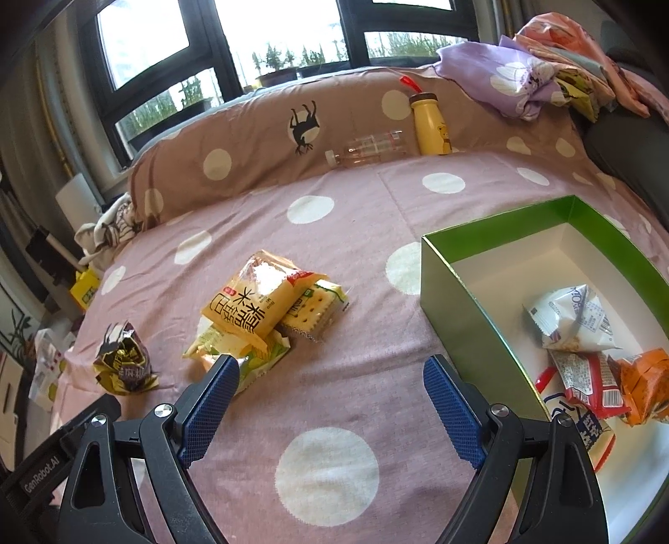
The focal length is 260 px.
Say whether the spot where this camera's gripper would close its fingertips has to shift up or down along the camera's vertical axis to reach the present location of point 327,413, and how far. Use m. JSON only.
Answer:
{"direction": "down", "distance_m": 0.052}

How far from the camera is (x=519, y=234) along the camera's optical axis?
0.181 m

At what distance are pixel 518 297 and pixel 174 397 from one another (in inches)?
12.86

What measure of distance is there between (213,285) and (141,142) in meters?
1.246

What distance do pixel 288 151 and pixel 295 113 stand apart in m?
0.084

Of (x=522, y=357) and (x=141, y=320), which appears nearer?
(x=522, y=357)

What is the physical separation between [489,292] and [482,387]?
4.07 inches

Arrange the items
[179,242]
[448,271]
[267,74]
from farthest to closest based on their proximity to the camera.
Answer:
[267,74]
[179,242]
[448,271]

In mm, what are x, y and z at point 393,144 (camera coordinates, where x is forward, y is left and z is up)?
(442, -120, 278)

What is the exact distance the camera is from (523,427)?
57 mm

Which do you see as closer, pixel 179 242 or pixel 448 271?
pixel 448 271

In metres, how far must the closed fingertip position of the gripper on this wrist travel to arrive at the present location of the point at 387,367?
0.067

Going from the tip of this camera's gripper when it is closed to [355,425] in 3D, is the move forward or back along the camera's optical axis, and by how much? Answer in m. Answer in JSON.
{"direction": "forward", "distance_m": 0.025}

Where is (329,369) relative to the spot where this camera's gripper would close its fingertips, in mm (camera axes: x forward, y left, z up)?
(59, 3, -26)

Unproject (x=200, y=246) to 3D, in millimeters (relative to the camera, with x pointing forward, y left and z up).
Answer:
(352, 200, 61)

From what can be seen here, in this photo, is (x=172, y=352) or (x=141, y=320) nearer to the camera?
(x=172, y=352)

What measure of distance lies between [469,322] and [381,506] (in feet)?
0.400

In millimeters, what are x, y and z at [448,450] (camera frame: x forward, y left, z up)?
(126, -72, -102)

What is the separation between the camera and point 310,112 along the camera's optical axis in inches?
17.16

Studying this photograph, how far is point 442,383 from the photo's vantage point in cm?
9.1

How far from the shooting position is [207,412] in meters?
0.076

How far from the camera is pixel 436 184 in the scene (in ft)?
1.121

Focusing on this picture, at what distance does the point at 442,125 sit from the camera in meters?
0.406

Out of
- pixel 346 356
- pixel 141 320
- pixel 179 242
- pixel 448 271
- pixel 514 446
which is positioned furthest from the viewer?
pixel 179 242

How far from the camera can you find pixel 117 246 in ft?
1.539

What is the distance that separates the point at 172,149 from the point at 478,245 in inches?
23.88

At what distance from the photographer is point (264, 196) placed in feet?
1.389
